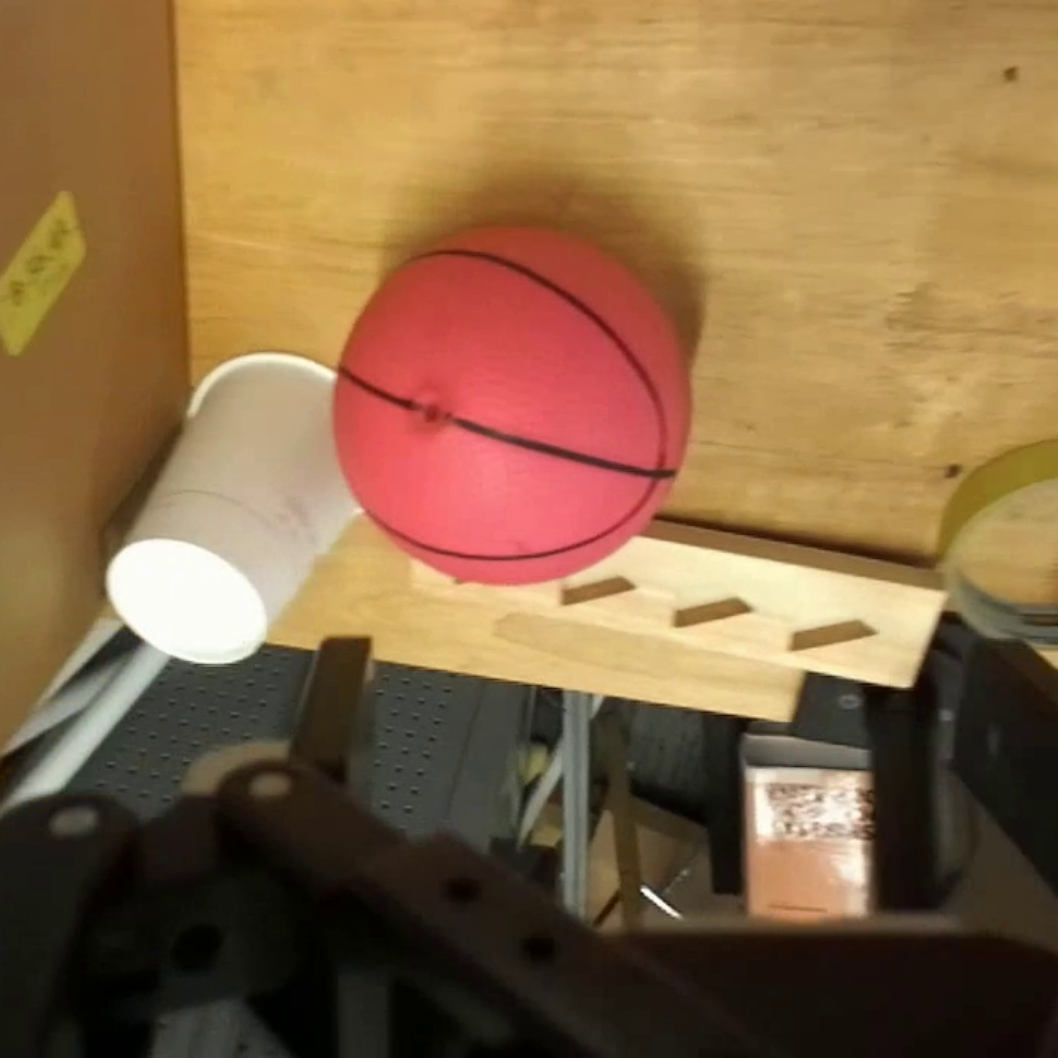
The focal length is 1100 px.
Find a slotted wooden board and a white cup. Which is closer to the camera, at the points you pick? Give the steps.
Slotted wooden board: pixel (757, 601), depth ≈ 44.6 cm
White cup: pixel (233, 505), depth ≈ 39.5 cm
Depths: 39.5 < 44.6
Closer to the camera: white cup
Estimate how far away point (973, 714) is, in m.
0.16
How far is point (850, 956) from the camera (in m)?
0.09
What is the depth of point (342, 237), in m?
0.41
